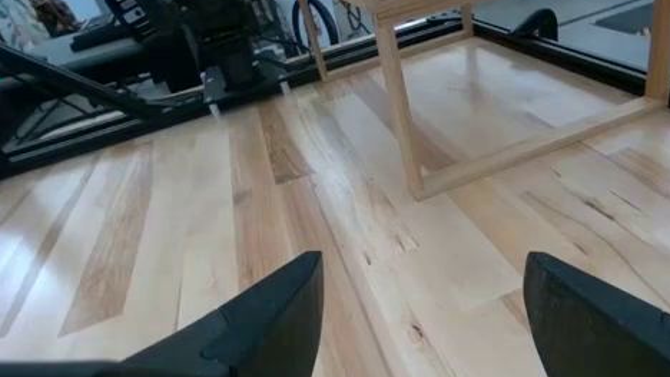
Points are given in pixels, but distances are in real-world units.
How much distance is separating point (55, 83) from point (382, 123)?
0.500 meters

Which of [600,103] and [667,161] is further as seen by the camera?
[600,103]

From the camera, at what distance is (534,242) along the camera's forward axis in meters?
0.295

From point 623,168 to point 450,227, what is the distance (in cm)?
14.8

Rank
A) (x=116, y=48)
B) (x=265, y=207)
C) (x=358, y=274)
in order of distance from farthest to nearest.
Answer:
(x=116, y=48) → (x=265, y=207) → (x=358, y=274)

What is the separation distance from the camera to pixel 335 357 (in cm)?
25.9

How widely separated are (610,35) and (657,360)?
9.912 ft

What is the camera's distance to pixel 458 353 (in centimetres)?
24.1

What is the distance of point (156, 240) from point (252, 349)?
1.344 feet

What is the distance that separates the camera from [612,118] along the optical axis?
0.400 m

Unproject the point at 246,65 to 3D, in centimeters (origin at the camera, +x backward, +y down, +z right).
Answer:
(-71.6, -18.6, -13.1)

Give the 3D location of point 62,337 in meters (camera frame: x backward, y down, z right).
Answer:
(-0.360, 0.111, -0.202)

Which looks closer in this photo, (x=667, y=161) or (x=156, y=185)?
(x=667, y=161)

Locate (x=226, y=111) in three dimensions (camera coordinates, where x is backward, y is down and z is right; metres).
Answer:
(-0.717, -0.117, -0.161)

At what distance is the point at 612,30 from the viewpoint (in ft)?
8.352

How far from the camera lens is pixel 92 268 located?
43.3cm

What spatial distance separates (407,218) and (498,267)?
85 millimetres

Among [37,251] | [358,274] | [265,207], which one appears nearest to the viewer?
[358,274]

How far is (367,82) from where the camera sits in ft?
2.151

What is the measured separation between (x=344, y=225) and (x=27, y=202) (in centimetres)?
46.4

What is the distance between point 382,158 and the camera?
17.72 inches

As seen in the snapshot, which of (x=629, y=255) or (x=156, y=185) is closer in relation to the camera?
(x=629, y=255)

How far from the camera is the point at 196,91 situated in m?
0.778
